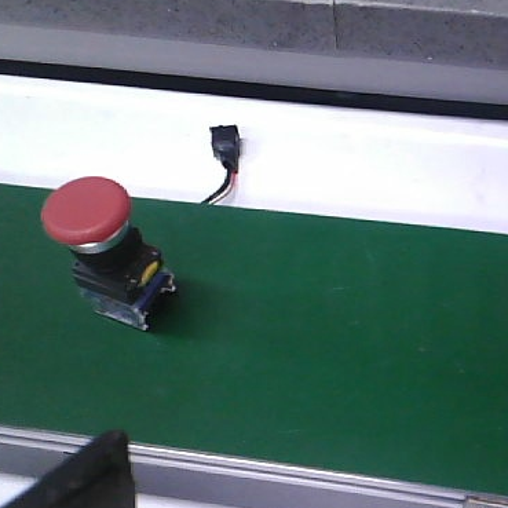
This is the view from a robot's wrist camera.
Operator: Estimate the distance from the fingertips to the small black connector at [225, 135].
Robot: 43.0 centimetres
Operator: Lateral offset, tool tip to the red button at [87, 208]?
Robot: Left by 11.6 centimetres
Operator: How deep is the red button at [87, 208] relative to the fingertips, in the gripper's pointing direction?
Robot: 18.4 centimetres
